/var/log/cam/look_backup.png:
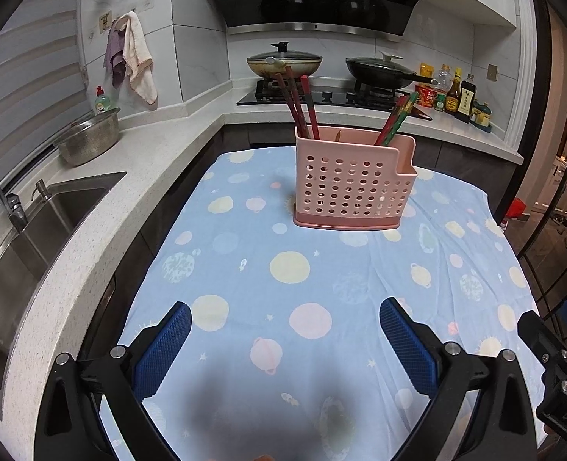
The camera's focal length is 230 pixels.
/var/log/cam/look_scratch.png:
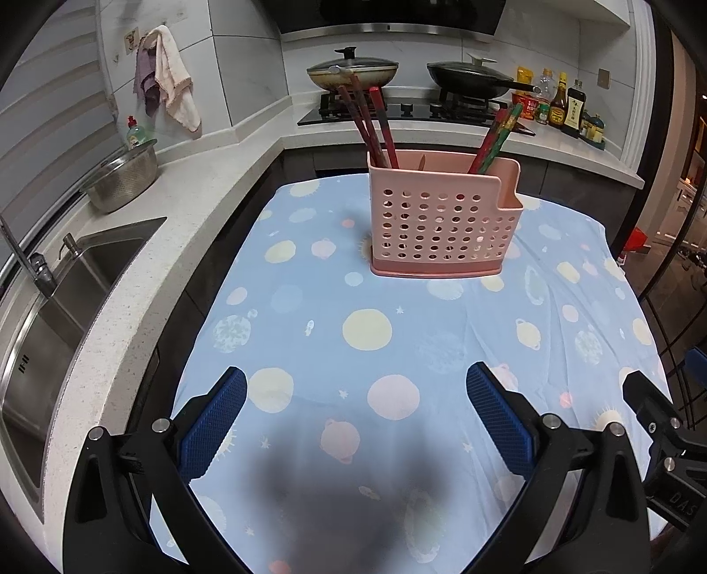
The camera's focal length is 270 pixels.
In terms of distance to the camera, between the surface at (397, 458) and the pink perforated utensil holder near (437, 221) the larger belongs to the pink perforated utensil holder near (437, 221).
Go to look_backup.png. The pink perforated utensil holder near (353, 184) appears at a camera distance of 31 centimeters.
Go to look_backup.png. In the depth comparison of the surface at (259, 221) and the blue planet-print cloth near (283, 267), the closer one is the blue planet-print cloth near (283, 267).
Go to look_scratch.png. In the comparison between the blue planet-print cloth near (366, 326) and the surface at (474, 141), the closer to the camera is the blue planet-print cloth near (366, 326).
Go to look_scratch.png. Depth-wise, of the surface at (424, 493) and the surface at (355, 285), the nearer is the surface at (424, 493).
